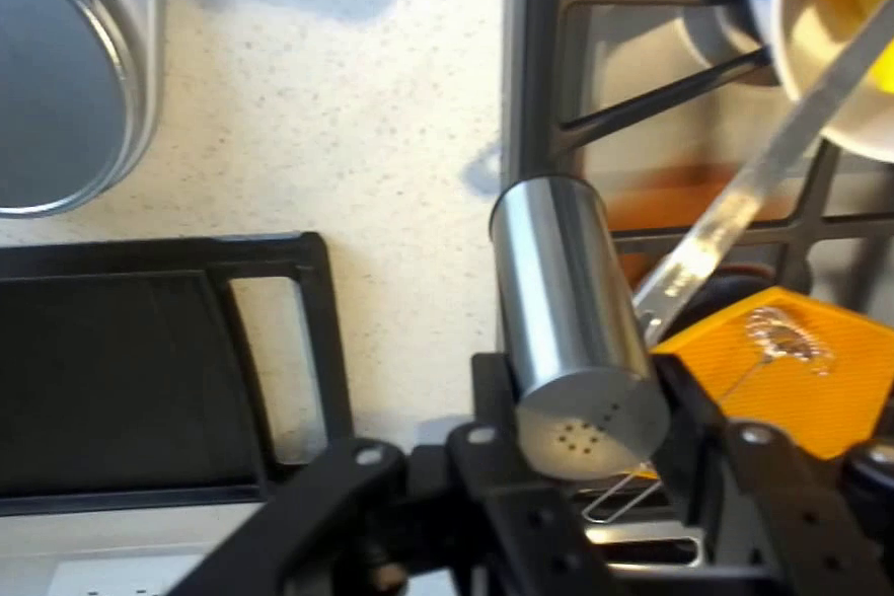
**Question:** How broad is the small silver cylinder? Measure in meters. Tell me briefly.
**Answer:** To fit around the small silver cylinder, the fingers should spread 0.028m.

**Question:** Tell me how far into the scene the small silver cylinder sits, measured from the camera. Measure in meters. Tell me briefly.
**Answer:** The small silver cylinder has a depth from the camera of 0.162m.

